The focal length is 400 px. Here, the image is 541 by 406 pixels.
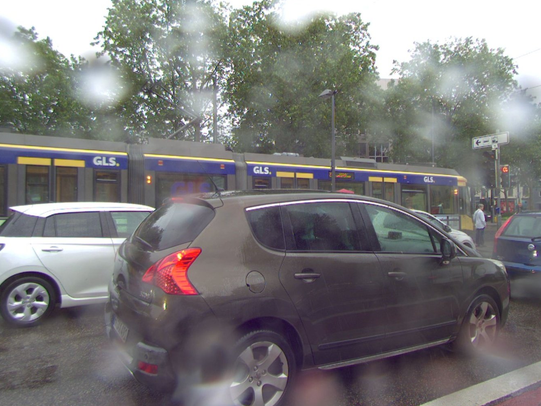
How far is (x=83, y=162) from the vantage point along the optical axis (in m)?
10.6

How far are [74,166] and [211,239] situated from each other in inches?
363

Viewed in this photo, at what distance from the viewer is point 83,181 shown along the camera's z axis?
10596 millimetres

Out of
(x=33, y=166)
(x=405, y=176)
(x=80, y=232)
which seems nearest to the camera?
(x=80, y=232)

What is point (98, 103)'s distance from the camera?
36.1 m

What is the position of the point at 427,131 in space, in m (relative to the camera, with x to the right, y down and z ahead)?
(17.52, -7.72, 45.29)

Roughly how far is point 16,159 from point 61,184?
3.77 ft

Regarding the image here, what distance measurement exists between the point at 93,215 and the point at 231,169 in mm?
7816

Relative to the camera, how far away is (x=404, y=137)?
44.6 metres

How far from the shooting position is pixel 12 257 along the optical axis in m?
4.69

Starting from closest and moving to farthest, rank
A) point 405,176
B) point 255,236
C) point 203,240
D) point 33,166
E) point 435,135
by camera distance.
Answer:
1. point 203,240
2. point 255,236
3. point 33,166
4. point 405,176
5. point 435,135

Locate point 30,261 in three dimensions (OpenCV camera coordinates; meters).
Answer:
(-2.89, 0.68, 4.77)

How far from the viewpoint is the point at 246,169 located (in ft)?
43.4

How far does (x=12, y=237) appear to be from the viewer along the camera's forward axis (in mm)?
4795

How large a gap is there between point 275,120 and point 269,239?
31.9 metres

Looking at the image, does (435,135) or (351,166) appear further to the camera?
(435,135)

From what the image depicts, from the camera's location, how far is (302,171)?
47.2ft

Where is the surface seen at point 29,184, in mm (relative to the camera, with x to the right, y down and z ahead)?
(-6053, -444, 9930)

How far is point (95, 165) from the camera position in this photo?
1078 cm

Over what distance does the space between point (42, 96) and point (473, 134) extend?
4420cm

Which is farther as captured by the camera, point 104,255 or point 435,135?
point 435,135

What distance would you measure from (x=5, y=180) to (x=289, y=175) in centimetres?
846

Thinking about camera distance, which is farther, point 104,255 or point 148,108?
point 148,108
